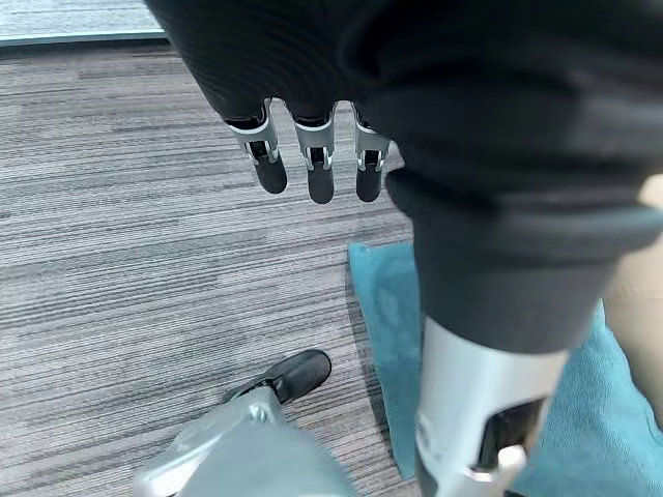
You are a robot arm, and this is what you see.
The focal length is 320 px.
> What's the camera's distance to the spot at pixel <9, 169>? Roughly is fine.
Approx. 53 cm
> Along the viewing direction, how far away is the spot at pixel <35, 225>? Roughly is fine.
Approx. 52 cm
> At what distance from the camera does the spot at pixel <191, 285> appear? Roughly is fine.
Approx. 55 cm
> How far is the spot at pixel <35, 225> to the spot at pixel <200, 364>? Roughly is fine.
Approx. 35 cm
> Now find how far the spot at pixel <438, 315> is from the spot at pixel <191, 285>. Roughly is fine.
Approx. 55 cm
> Say which is more distant from the camera: the spot at pixel <190, 207> or the spot at pixel <438, 315>.
The spot at pixel <190, 207>
> The spot at pixel <190, 207> from the spot at pixel <9, 169>, distance? Roughly is fine.
Approx. 29 cm
